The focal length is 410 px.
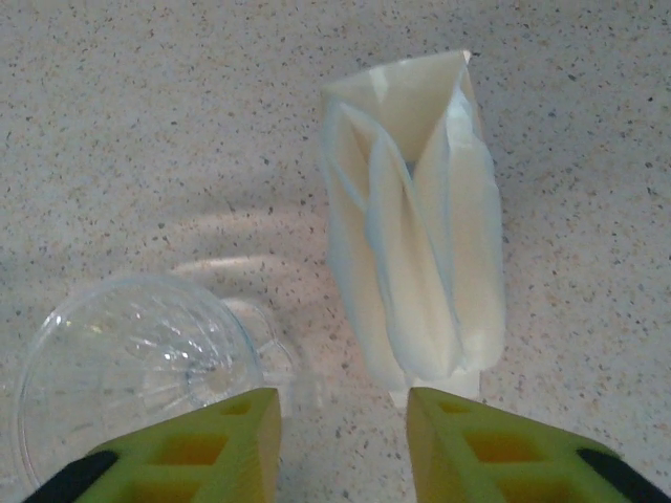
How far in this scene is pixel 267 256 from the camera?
247mm

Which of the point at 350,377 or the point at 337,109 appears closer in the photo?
the point at 337,109

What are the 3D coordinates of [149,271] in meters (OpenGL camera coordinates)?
(-0.117, -0.010, -0.256)

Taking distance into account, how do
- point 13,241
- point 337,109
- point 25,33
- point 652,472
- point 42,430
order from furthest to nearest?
point 25,33, point 13,241, point 652,472, point 42,430, point 337,109

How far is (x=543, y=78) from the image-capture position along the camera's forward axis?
0.244 m

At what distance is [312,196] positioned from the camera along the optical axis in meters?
0.250

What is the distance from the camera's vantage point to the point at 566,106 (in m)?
0.239

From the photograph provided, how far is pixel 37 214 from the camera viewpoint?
0.273 meters

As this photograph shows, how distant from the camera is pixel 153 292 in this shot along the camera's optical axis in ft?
0.579

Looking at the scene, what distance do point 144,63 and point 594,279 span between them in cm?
31.6

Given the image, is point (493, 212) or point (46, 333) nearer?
point (493, 212)

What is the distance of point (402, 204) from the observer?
13.4 cm

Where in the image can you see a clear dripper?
(136, 367)

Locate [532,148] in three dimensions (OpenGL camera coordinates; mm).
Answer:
(114, 63, -238)

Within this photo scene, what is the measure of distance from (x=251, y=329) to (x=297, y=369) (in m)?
0.036

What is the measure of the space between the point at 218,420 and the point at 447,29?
26.8cm

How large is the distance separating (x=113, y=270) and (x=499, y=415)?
253 mm

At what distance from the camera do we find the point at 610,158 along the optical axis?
23.1 centimetres
